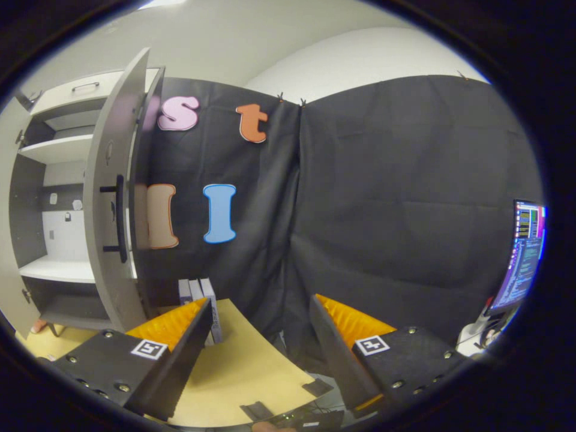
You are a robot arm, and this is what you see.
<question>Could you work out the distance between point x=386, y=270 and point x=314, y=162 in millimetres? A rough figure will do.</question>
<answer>733 mm</answer>
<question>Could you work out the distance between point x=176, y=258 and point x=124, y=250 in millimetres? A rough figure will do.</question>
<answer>625 mm</answer>
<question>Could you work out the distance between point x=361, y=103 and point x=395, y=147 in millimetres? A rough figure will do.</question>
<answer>353 mm</answer>
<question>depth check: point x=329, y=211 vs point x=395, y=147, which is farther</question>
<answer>point x=329, y=211</answer>
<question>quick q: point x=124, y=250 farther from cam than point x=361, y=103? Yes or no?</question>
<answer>no</answer>
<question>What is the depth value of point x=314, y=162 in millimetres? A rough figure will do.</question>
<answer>1034 mm</answer>
